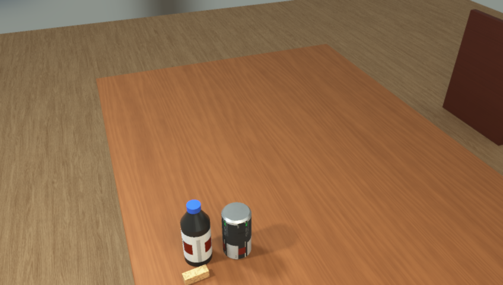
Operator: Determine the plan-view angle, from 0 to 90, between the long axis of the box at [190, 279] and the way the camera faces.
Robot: 63°
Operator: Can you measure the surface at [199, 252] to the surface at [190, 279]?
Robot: 6.0 centimeters
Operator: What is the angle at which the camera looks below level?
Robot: 35°
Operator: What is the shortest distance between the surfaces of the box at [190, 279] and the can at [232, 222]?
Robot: 5.8 centimeters
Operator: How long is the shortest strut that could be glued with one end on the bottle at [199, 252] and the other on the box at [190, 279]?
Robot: 1.4 centimeters
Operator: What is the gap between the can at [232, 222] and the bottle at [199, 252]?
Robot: 2.6 centimeters
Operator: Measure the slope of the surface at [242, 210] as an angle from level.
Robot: 0°
